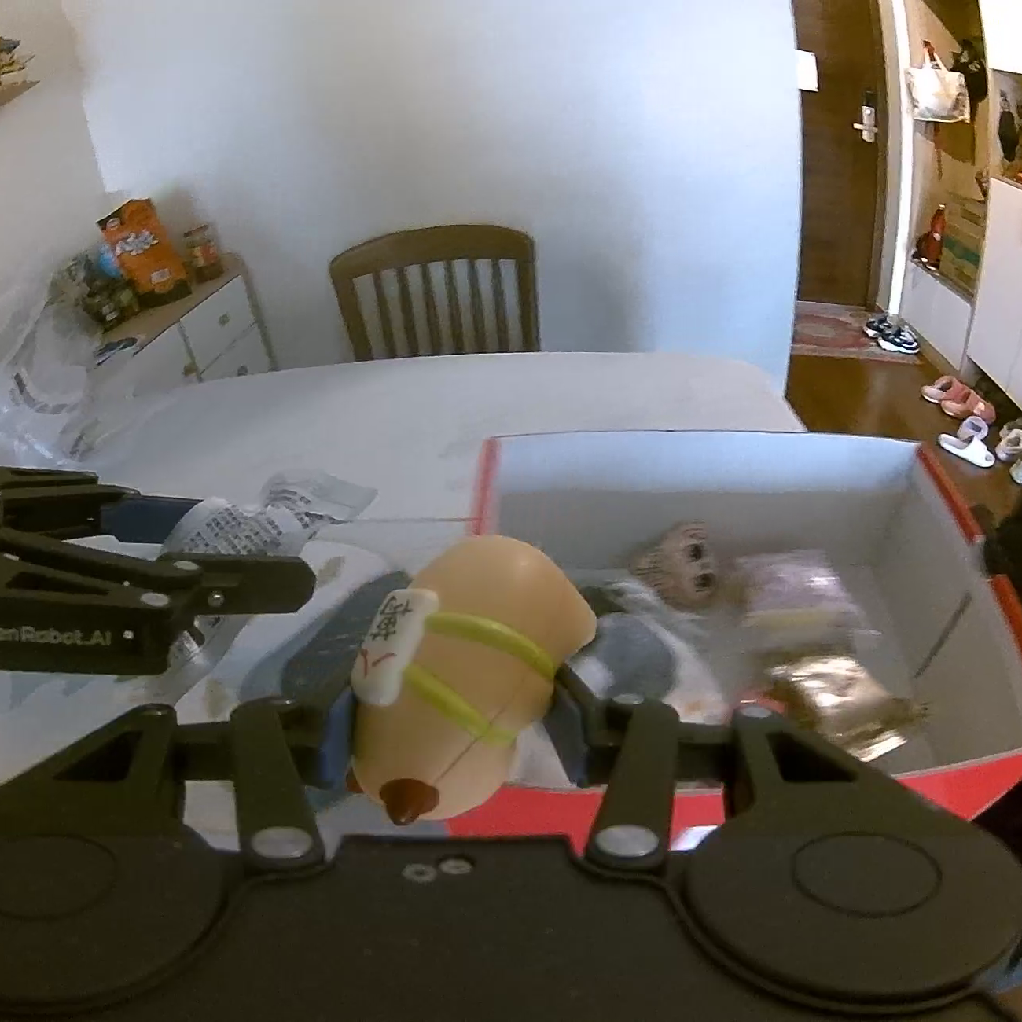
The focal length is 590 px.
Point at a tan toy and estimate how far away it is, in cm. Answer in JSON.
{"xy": [458, 661], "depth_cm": 11.8}
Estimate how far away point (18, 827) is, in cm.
4.8
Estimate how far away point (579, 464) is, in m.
0.34
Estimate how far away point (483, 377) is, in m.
0.63
